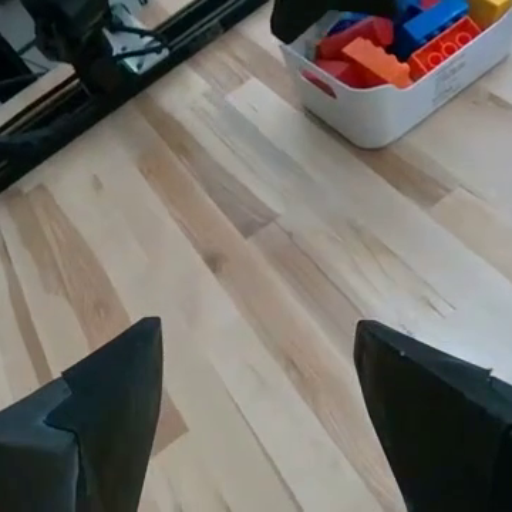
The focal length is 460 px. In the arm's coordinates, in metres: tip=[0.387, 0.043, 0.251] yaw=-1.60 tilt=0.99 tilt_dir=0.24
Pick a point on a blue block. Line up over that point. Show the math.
Blue block: at (427, 26)
Where the gripper would land: (374, 481)
Gap right in the picture ≈ 0.114 m
Gap up in the picture ≈ 0.355 m
Picture right, in the arm's axes = (cos(yaw), sin(yaw)) = (cos(-1.60), sin(-1.60)) = (-0.029, -1.000)
Picture up, in the arm's axes = (-sin(yaw), cos(yaw)) = (1.000, -0.029)
Move = gap right · picture right + gap up · picture up = 0.114 · (-0.029, -1.000) + 0.355 · (1.000, -0.029) = (0.352, -0.124) m
Target = tip + move = (0.387, 0.043) + (0.352, -0.124) = (0.739, -0.081) m
Distance to move = √(0.352² + (-0.124)²) = 0.373 m
Lined up before moving (within 0.02 m)? 0.373 ≥ 0.02, so no
